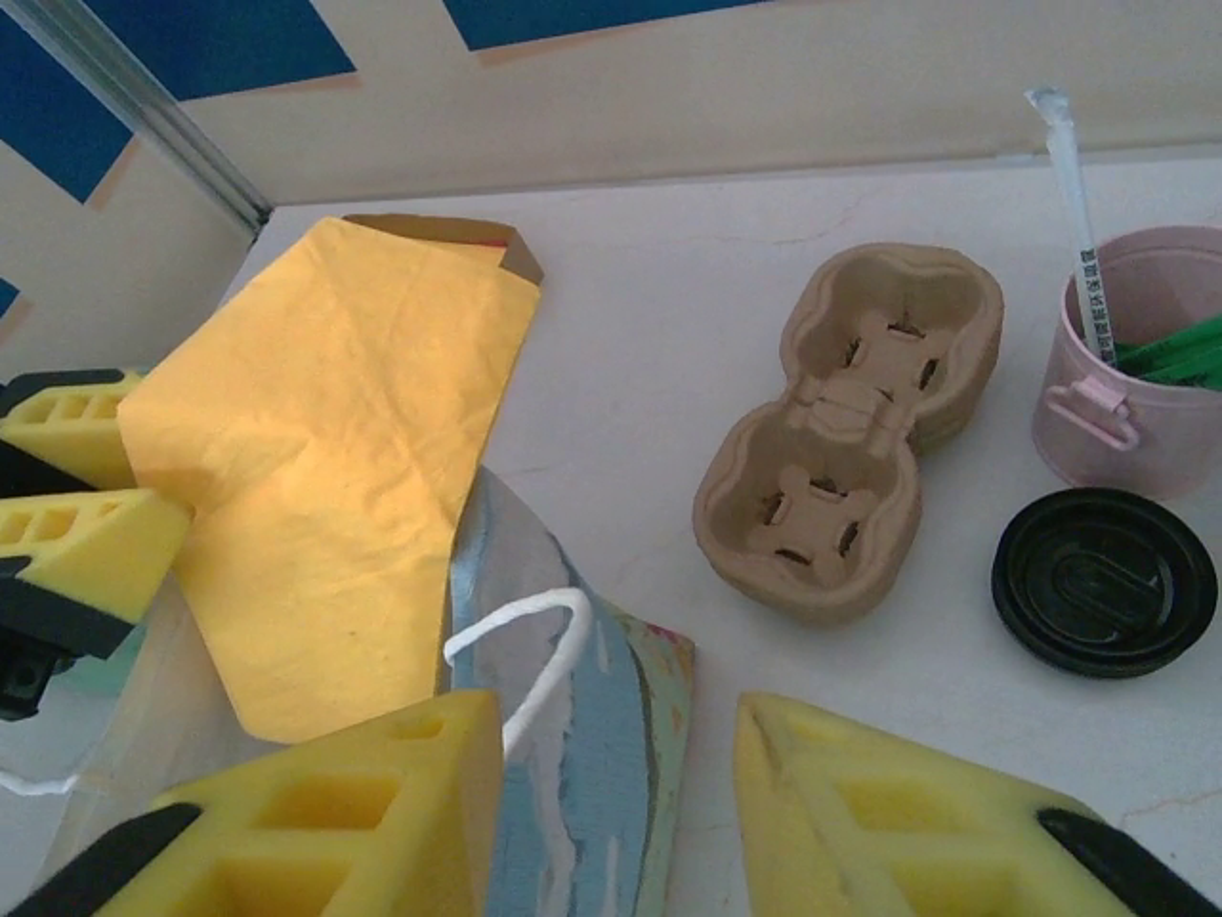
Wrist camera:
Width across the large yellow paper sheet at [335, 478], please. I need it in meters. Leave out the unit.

0.107

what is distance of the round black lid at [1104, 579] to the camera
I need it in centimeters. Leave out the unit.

37.0

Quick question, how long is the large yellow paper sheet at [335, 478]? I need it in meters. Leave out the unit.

0.168

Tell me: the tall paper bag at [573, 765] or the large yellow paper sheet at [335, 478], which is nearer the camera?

large yellow paper sheet

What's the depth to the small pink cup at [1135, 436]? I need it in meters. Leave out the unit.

0.346

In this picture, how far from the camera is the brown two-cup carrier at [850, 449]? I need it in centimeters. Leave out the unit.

39.7

